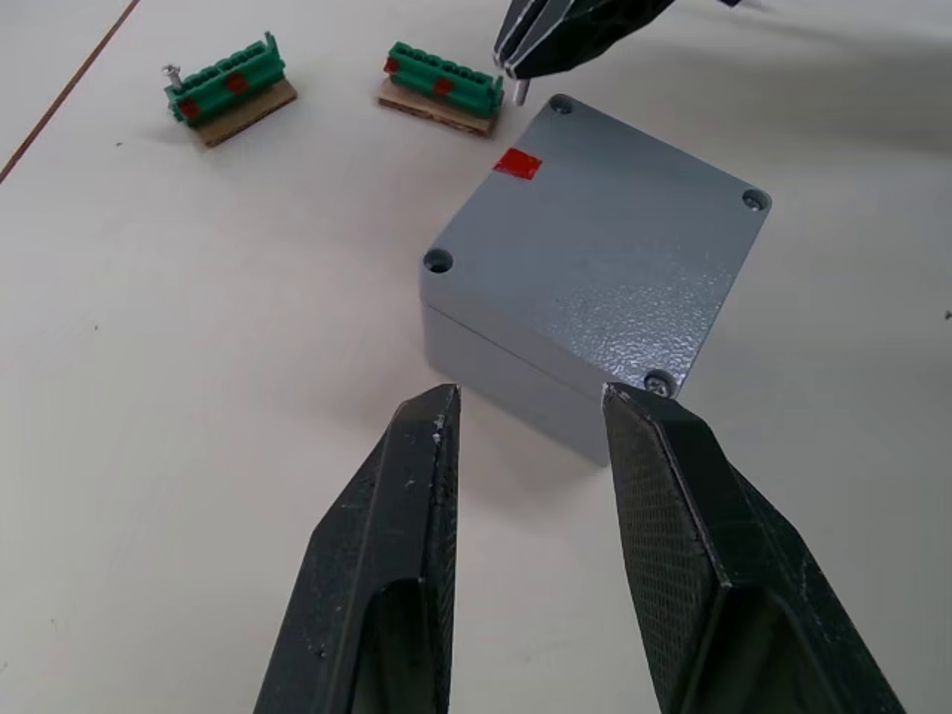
> Before the grasp: does the flat grey lid fit within a 5 cm grip aperture?
No.
